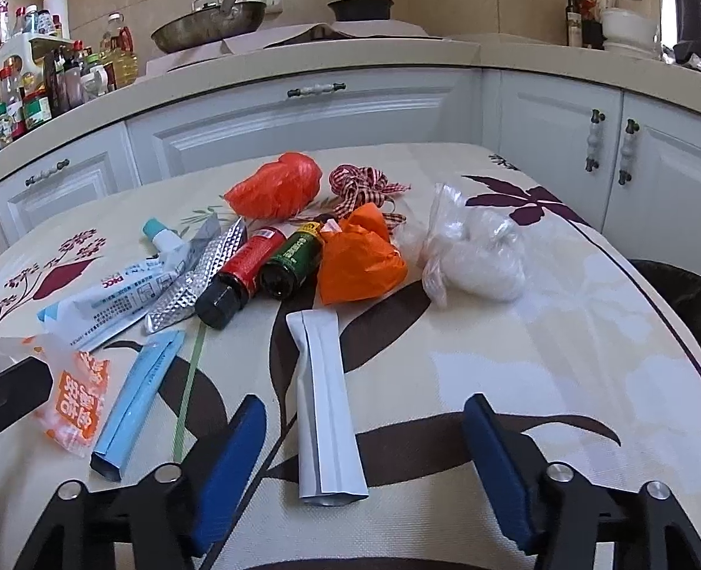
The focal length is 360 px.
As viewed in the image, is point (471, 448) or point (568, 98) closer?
point (471, 448)

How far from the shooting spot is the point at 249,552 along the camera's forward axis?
0.275 feet

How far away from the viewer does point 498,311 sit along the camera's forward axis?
6.48 inches

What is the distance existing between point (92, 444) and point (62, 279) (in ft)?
0.725

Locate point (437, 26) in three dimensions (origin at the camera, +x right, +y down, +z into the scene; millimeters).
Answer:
(278, -882, 979)

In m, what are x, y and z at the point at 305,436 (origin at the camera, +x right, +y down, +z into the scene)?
(-0.015, 0.049, 0.109)

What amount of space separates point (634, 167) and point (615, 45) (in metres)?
0.565

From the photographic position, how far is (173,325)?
0.595ft

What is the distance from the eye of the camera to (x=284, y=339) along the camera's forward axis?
16.4 centimetres

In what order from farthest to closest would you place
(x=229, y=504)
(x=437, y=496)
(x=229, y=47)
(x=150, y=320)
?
(x=229, y=47) → (x=150, y=320) → (x=437, y=496) → (x=229, y=504)

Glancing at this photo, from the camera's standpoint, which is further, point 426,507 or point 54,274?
point 54,274

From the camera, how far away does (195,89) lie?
1.892ft

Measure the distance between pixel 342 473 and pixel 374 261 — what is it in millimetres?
92

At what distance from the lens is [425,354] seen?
147 millimetres

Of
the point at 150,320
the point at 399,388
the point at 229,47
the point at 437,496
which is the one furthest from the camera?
the point at 229,47

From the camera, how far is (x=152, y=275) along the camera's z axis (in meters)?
0.188

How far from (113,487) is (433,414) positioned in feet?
0.415

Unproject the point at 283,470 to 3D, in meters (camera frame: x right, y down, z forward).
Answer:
(-0.023, 0.062, 0.109)

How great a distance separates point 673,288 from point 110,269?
57.4cm

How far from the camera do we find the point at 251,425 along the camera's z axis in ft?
0.328

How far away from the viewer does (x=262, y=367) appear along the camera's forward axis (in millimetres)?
151

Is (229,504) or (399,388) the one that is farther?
(399,388)

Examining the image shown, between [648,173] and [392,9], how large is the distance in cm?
108.6
